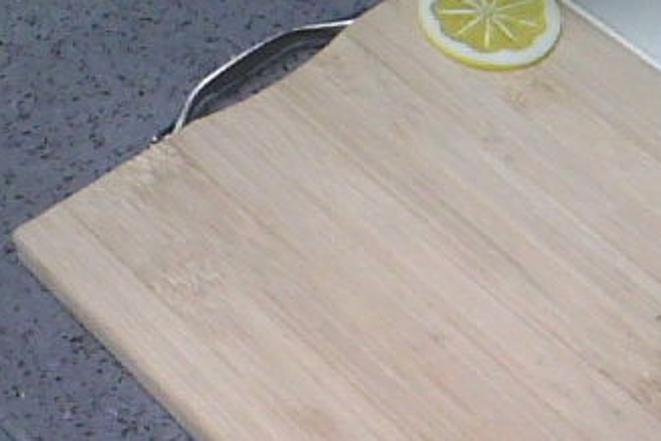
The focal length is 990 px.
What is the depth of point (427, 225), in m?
0.356
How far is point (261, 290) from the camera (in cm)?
33.5
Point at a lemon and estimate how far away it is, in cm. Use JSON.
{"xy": [490, 17], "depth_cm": 40.7}
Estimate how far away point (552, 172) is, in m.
0.374
